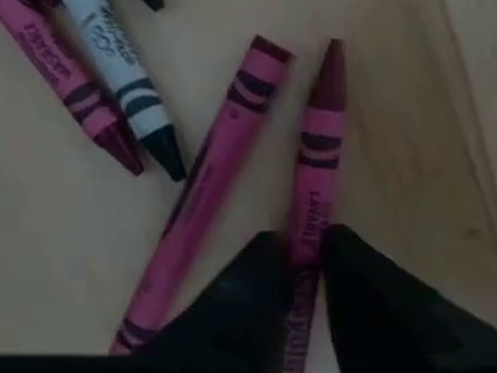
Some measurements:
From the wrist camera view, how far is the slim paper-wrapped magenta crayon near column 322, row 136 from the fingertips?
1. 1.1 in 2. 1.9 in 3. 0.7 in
1. 1.1 in
